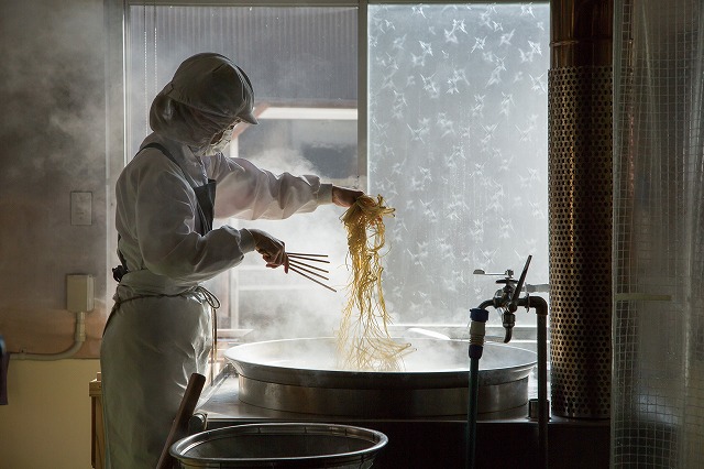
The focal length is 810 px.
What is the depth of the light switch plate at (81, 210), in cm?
402.7
